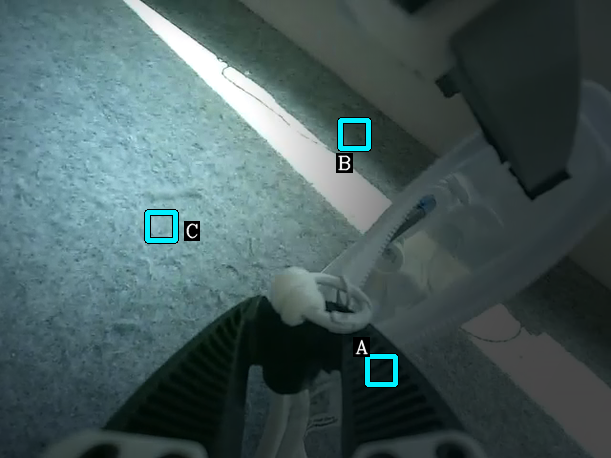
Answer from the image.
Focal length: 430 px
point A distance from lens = 95 millimetres
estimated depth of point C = 314 millimetres
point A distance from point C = 255 millimetres
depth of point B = 489 millimetres
